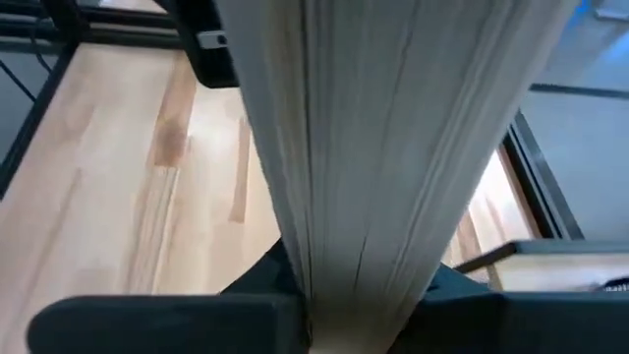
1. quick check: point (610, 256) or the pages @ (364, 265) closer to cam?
The pages @ (364, 265).
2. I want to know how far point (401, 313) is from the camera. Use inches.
Around 2.5 in.
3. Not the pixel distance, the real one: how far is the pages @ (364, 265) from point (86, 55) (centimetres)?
Around 63.2 cm.
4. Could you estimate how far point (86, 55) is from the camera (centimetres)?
Around 51.8 cm.
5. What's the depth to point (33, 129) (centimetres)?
Around 43.7 cm.
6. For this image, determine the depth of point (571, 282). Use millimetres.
Around 268 mm.
